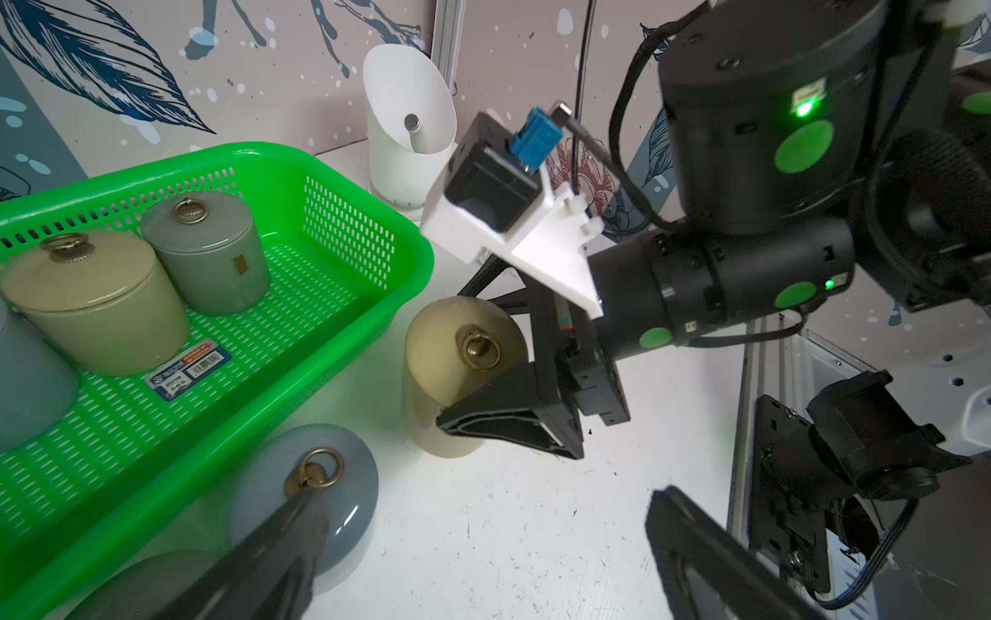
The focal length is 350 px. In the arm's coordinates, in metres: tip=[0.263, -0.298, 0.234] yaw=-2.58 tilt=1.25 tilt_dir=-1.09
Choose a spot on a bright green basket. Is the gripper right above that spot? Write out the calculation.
Bright green basket: pixel (98, 485)
Where the gripper would land: (417, 603)
Offset right in the image ≈ -0.234 m
Offset up in the image ≈ 0.055 m
Image right, in the arm's axes = (cos(yaw), sin(yaw)) = (cos(-2.58), sin(-2.58)) = (-0.846, -0.533)
Image up, in the arm's axes = (-sin(yaw), cos(yaw)) = (0.533, -0.846)
Move = offset right × image right + offset up × image up = -0.234 × (-0.846, -0.533) + 0.055 × (0.533, -0.846) = (0.227, 0.078) m
Target = tip + move = (0.263, -0.298) + (0.227, 0.078) = (0.490, -0.220) m
Length of the move = √(0.227² + 0.078²) = 0.240 m
Lined up (within 0.02 m)? 0.240 ≥ 0.02, so no
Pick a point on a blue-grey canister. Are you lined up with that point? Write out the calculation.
Blue-grey canister: pixel (201, 233)
Where the gripper would land: (417, 603)
Offset right in the image ≈ -0.221 m
Offset up in the image ≈ 0.214 m
Image right, in the arm's axes = (cos(yaw), sin(yaw)) = (cos(-2.58), sin(-2.58)) = (-0.846, -0.533)
Image up, in the arm's axes = (-sin(yaw), cos(yaw)) = (0.533, -0.846)
Move = offset right × image right + offset up × image up = -0.221 × (-0.846, -0.533) + 0.214 × (0.533, -0.846) = (0.301, -0.063) m
Target = tip + move = (0.263, -0.298) + (0.301, -0.063) = (0.564, -0.361) m
Length of the move = √(0.301² + (-0.063)²) = 0.308 m
Lined up (within 0.02 m)? 0.308 ≥ 0.02, so no
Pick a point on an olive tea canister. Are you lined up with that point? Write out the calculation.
Olive tea canister: pixel (88, 285)
Where the gripper would land: (417, 603)
Offset right in the image ≈ -0.257 m
Offset up in the image ≈ 0.145 m
Image right, in the arm's axes = (cos(yaw), sin(yaw)) = (cos(-2.58), sin(-2.58)) = (-0.846, -0.533)
Image up, in the arm's axes = (-sin(yaw), cos(yaw)) = (0.533, -0.846)
Move = offset right × image right + offset up × image up = -0.257 × (-0.846, -0.533) + 0.145 × (0.533, -0.846) = (0.295, 0.014) m
Target = tip + move = (0.263, -0.298) + (0.295, 0.014) = (0.558, -0.284) m
Length of the move = √(0.295² + 0.014²) = 0.295 m
Lined up (within 0.02 m)? 0.295 ≥ 0.02, so no
